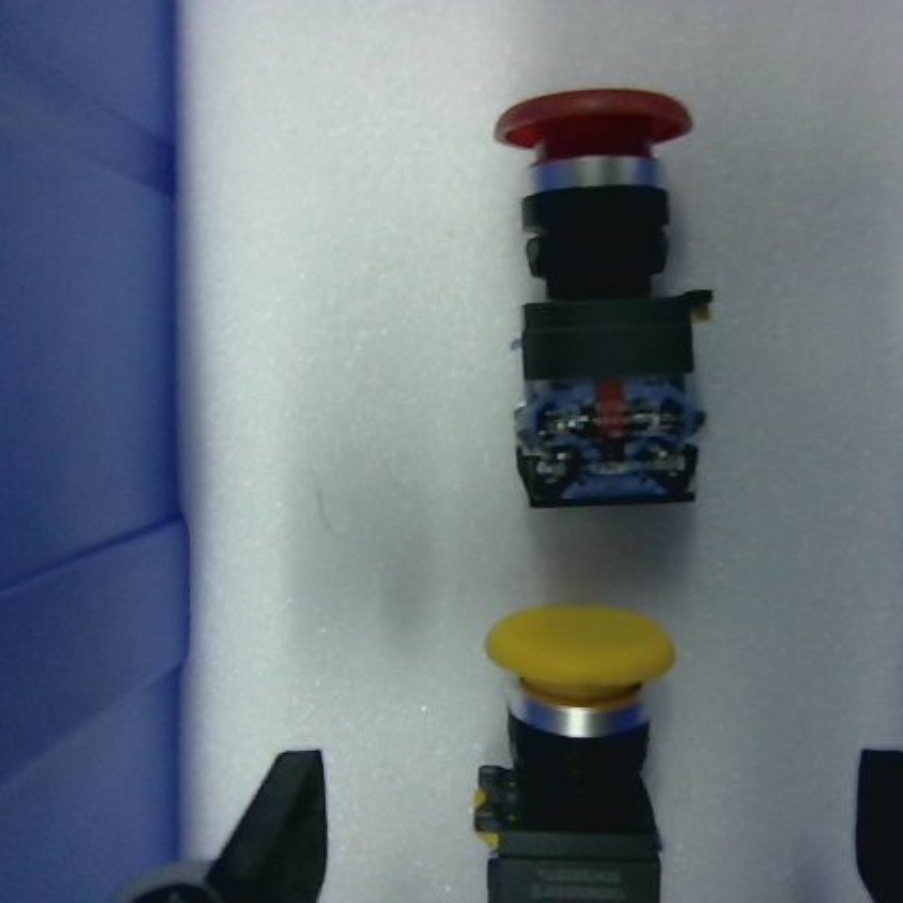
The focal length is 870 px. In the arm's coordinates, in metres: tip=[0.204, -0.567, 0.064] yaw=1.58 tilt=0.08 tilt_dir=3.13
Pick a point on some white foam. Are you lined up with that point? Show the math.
White foam: at (358, 283)
Spot straight below the gripper: (595, 745)
Error right in the image ≈ -0.050 m
Error up in the image ≈ 0.095 m
Image right, in the arm's axes = (cos(yaw), sin(yaw)) = (cos(1.58), sin(1.58)) = (-0.009, 1.000)
Image up, in the arm's axes = (-sin(yaw), cos(yaw)) = (-1.000, -0.009)
Move = error right * image right + error up * image up = -0.050 * (-0.009, 1.000) + 0.095 * (-1.000, -0.009) = (-0.095, -0.051) m
Target = tip + move = (0.204, -0.567) + (-0.095, -0.051) = (0.109, -0.618) m
Distance to move = sqrt((-0.095)^2 + (-0.051)^2) = 0.108 m
Lined up (within 0.02 m)? 0.108 >= 0.02, so no
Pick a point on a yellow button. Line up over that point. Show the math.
Yellow button: at (574, 653)
Spot straight below the gripper: (595, 745)
Error right in the image ≈ -0.004 m
Error up in the image ≈ 0.017 m
Image right, in the arm's axes = (cos(yaw), sin(yaw)) = (cos(1.58), sin(1.58)) = (-0.009, 1.000)
Image up, in the arm's axes = (-sin(yaw), cos(yaw)) = (-1.000, -0.009)
Move = error right * image right + error up * image up = -0.004 * (-0.009, 1.000) + 0.017 * (-1.000, -0.009) = (-0.017, -0.004) m
Target = tip + move = (0.204, -0.567) + (-0.017, -0.004) = (0.187, -0.571) m
Distance to move = sqrt((-0.017)^2 + (-0.004)^2) = 0.017 m
Lined up before moving (within 0.02 m)? 0.017 < 0.02, so yes
